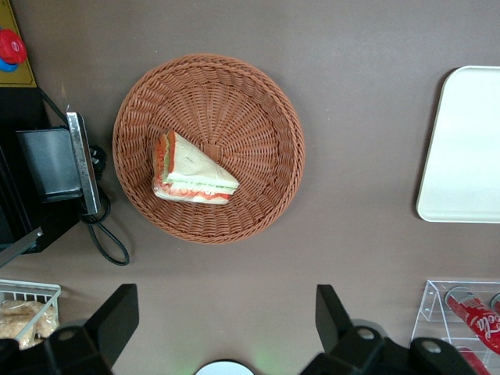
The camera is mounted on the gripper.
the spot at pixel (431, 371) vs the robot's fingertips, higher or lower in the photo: lower
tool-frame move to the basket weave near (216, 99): left: 4.2cm; up: 14.2cm; forward: 33.6cm
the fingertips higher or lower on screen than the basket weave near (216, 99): lower
